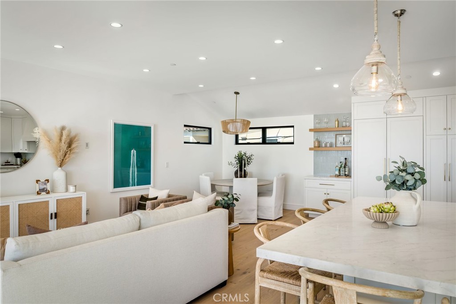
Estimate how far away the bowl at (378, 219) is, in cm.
217.7
